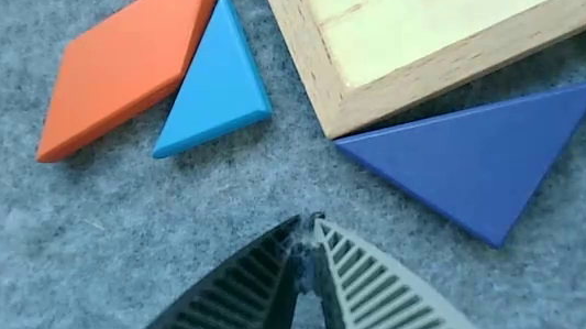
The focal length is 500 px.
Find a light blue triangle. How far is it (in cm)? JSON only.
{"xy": [221, 98], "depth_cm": 13.2}
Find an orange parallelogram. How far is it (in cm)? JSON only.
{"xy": [121, 66], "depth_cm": 13.7}
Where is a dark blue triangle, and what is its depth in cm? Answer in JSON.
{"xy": [473, 164], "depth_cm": 11.9}
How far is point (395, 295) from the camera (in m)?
0.09
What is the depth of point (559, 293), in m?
0.12
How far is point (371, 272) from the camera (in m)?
0.10
